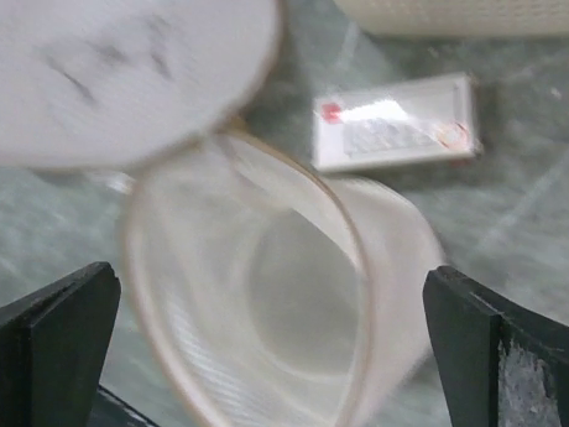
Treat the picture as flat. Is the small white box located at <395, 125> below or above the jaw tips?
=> above
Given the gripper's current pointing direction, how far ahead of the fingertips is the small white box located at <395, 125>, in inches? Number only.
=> 7.9
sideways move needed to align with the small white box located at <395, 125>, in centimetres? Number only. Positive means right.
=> 7.7
